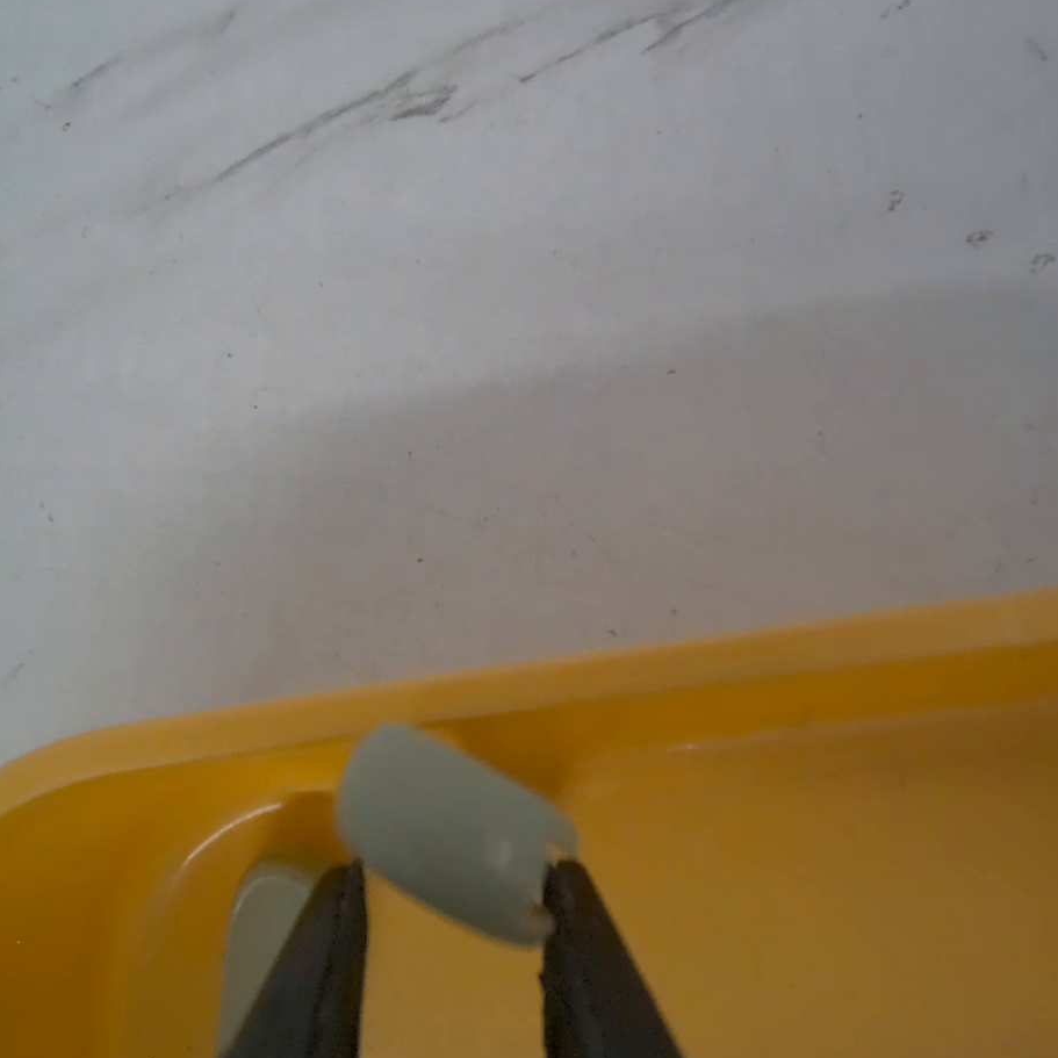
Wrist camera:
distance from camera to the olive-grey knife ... 8 centimeters
